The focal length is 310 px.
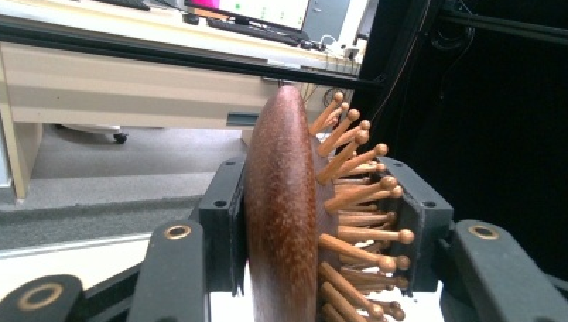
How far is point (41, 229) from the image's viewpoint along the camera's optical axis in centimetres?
107.1

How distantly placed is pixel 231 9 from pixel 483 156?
4.195ft

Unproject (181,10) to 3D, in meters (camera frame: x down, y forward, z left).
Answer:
(-0.702, 1.421, 0.478)

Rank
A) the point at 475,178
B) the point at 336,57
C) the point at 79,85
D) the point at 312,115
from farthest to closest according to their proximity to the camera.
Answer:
the point at 312,115
the point at 336,57
the point at 475,178
the point at 79,85

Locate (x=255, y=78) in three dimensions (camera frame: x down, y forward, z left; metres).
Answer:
(-0.366, 1.359, 0.128)

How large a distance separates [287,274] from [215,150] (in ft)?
6.14

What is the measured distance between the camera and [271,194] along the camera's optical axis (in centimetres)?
7.3

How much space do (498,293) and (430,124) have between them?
145.7 cm

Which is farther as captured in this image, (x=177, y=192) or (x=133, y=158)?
(x=133, y=158)

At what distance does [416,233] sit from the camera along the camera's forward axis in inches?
3.22

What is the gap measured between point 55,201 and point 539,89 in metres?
1.79

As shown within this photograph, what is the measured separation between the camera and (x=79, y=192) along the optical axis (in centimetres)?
126.8

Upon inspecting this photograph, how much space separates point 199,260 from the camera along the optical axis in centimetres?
6.2

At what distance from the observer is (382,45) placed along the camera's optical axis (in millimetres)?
1228

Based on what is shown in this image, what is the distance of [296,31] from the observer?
1.65 metres

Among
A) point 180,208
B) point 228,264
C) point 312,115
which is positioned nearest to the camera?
point 228,264

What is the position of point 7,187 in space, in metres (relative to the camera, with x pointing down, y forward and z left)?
(0.097, 1.115, 1.023)

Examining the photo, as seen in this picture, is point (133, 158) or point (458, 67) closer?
point (458, 67)

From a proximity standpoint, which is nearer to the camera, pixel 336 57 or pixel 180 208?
pixel 180 208

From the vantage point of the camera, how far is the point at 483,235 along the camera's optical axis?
7.2 cm

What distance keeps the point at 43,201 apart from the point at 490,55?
5.859 feet

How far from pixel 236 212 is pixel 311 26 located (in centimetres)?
508.2

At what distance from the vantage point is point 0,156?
1.06 meters
